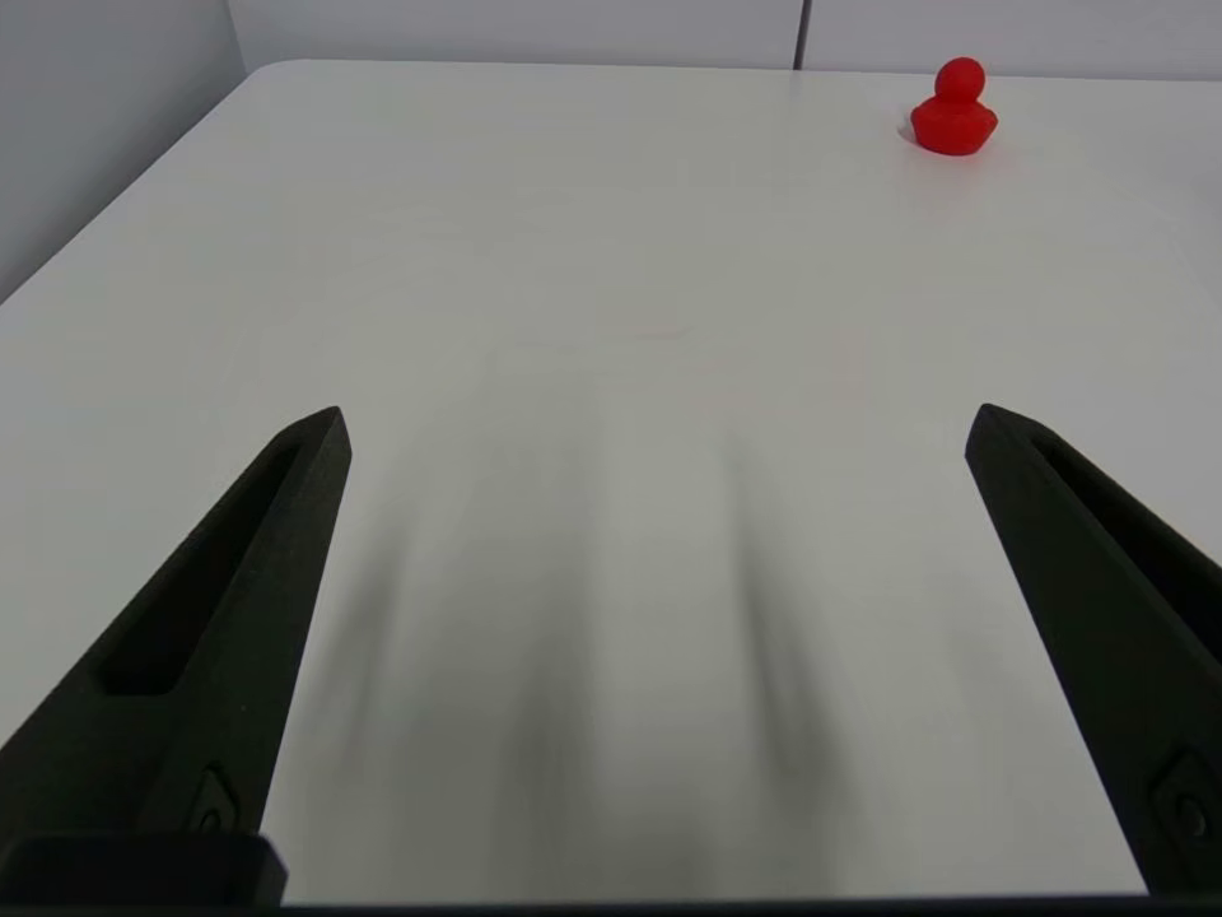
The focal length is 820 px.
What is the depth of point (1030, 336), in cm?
32.8
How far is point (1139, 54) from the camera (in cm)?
56.9
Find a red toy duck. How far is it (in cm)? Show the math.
Pixel: (955, 122)
Opposite edges: (934, 94), (992, 131)
Size in pixels = sqrt((992 - 934)**2 + (131 - 94)**2) = 69 px
Actual size ~ 3.8 cm
Distance = focal length * actual size / size in pixels = 820 * 3.8 / 69 = 45.2 cm
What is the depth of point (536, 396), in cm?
29.5
